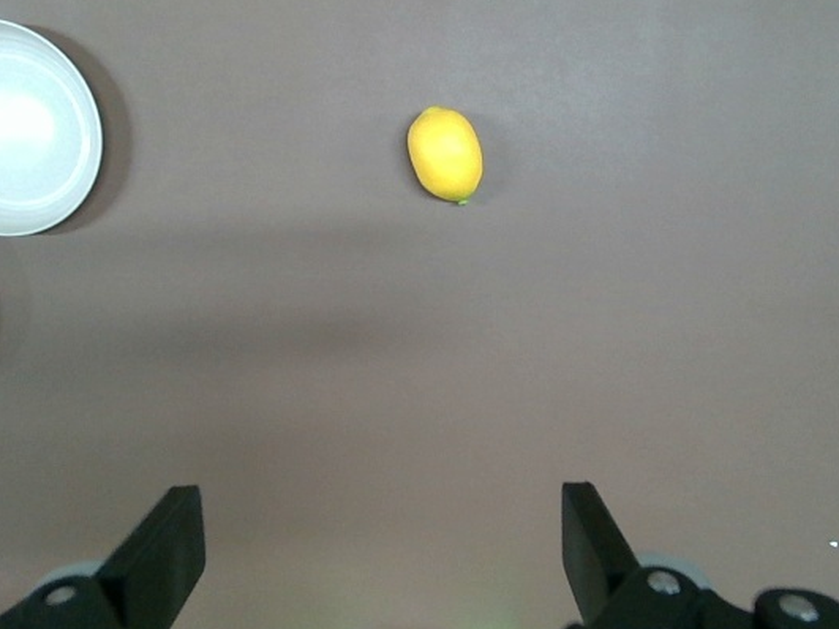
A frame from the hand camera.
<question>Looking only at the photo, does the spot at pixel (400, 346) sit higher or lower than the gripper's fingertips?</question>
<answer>higher</answer>
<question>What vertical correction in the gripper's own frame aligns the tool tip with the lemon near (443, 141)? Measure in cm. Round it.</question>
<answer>up: 13 centimetres</answer>
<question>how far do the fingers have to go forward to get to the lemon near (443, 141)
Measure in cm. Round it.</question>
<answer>38 centimetres</answer>
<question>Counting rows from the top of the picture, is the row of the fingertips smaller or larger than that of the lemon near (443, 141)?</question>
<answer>larger</answer>
